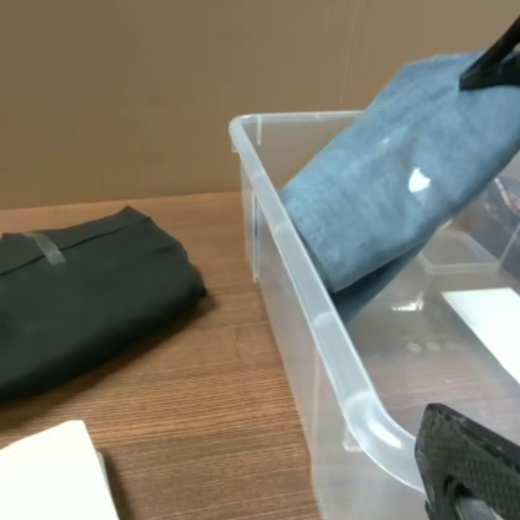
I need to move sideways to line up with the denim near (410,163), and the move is 135 mm to the right.
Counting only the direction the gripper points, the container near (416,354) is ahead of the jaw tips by 214 mm.
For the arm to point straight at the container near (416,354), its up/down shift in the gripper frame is 146 mm down.
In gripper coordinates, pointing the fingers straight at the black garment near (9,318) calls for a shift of 136 mm to the left and 117 mm down.
